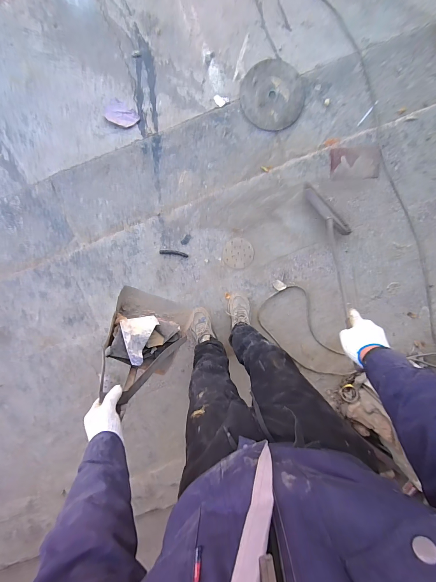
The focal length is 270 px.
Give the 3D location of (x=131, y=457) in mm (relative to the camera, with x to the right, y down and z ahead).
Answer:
(-454, 870, 1394)

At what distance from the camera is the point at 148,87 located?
3.811ft

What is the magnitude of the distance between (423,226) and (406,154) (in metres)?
0.340

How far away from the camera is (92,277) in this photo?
1.236 metres

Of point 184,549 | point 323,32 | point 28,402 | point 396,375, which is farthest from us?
point 28,402

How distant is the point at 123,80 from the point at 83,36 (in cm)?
26.9

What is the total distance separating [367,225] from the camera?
1257mm

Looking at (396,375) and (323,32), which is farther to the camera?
(323,32)

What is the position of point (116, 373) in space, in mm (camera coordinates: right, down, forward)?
(-496, 403, 1302)

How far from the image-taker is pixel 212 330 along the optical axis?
1.275 meters

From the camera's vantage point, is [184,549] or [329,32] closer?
[184,549]

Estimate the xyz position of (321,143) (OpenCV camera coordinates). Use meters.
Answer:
(0.463, -0.661, 1.193)

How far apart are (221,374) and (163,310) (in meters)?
0.334

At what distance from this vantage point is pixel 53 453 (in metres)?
1.370

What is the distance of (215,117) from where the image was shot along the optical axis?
115.3 centimetres

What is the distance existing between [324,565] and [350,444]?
0.420m

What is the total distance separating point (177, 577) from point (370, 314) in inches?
54.91

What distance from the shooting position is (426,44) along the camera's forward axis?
1.151 meters

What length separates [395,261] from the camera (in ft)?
4.192

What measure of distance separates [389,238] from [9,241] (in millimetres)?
1741

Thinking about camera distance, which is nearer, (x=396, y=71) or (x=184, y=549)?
(x=184, y=549)

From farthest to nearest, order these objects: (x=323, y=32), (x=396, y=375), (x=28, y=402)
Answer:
(x=28, y=402) → (x=323, y=32) → (x=396, y=375)

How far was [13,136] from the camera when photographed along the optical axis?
117.3 cm
